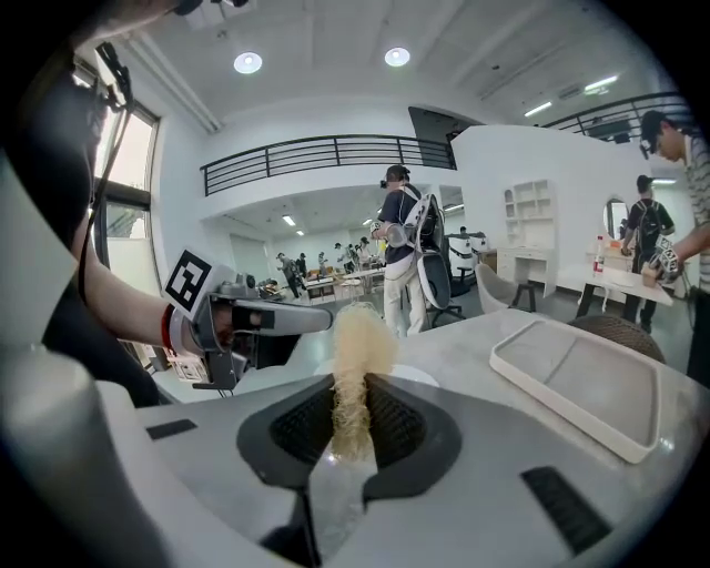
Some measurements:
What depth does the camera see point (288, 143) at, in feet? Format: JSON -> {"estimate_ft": 9.1}
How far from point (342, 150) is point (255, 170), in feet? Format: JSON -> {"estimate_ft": 6.2}
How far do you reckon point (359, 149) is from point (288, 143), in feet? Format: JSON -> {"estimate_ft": 5.0}
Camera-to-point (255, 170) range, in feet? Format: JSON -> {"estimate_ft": 9.2}
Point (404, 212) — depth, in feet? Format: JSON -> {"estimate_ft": 4.0}
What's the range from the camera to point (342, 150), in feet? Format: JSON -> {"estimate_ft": 9.9}
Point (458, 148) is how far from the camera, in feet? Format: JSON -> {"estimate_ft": 9.9}
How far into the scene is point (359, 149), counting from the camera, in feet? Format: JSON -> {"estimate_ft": 10.1}
